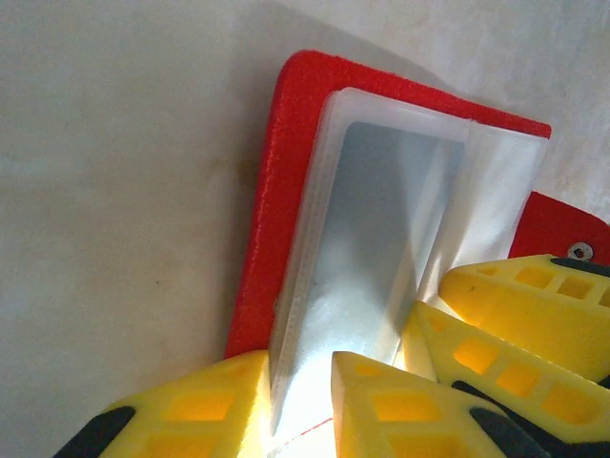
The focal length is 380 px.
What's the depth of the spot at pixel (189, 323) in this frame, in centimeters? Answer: 8.1 centimeters
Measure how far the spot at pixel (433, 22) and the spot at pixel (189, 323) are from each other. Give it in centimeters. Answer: 9.6 centimeters
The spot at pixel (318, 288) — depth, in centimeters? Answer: 9.3 centimeters
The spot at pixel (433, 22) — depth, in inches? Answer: 3.8 inches
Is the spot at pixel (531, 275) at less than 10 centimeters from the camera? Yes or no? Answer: no
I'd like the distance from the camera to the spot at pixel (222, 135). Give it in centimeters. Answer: 7.1 centimeters
